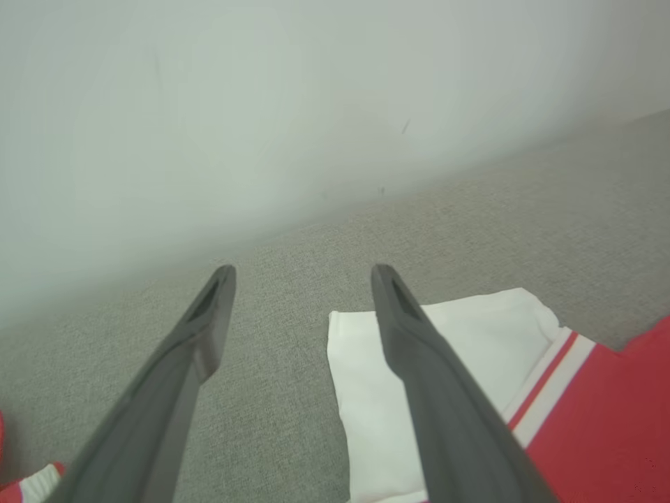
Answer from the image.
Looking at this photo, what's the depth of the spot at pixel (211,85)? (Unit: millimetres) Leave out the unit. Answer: 322
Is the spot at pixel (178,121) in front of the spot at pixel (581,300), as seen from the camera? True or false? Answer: False.
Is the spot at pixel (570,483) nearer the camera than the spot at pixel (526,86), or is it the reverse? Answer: spot at pixel (570,483)
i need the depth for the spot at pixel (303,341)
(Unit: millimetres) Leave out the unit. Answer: 231
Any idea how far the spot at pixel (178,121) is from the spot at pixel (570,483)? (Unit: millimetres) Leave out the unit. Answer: 399
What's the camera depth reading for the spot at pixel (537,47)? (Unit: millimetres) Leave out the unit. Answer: 475
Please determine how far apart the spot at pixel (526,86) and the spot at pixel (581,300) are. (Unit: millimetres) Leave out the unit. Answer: 380
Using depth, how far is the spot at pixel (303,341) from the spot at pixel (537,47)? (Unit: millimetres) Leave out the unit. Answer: 502
